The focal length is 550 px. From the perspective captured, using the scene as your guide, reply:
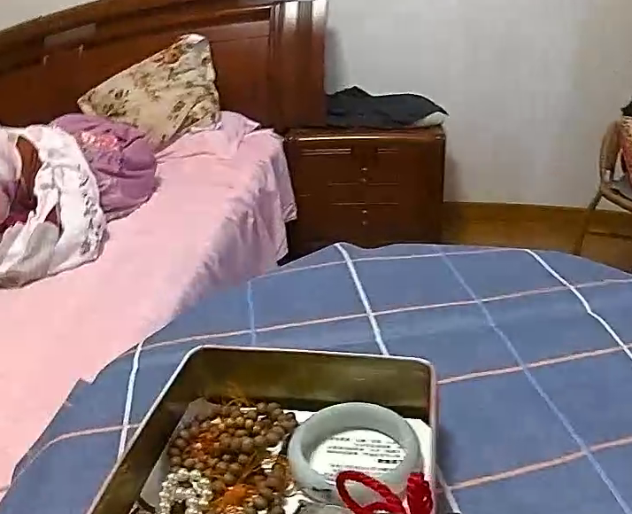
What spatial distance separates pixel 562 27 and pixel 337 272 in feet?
6.407

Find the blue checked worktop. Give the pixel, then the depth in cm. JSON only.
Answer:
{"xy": [585, 380], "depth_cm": 33.6}

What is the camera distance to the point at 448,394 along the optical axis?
33.6 centimetres

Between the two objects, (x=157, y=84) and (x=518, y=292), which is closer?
(x=518, y=292)

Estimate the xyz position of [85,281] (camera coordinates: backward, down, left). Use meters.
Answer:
(-0.903, 0.023, 0.406)

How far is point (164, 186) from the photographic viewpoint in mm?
1393

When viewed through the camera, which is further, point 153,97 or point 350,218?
point 350,218

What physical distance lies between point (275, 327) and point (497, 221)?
6.491 feet

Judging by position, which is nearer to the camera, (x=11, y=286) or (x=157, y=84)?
(x=11, y=286)

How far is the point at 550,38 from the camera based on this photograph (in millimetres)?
1933

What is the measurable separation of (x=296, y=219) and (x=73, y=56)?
1.119 metres

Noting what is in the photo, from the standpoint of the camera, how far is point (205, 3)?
6.096ft

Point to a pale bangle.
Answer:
[359,447]

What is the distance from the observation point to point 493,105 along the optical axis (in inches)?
81.41

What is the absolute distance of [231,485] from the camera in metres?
0.261

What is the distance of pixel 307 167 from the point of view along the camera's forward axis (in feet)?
5.981

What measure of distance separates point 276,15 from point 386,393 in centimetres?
179.5

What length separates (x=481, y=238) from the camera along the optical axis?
2.061 meters

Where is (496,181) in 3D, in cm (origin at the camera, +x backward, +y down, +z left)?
(-219.2, -33.7, -73.4)
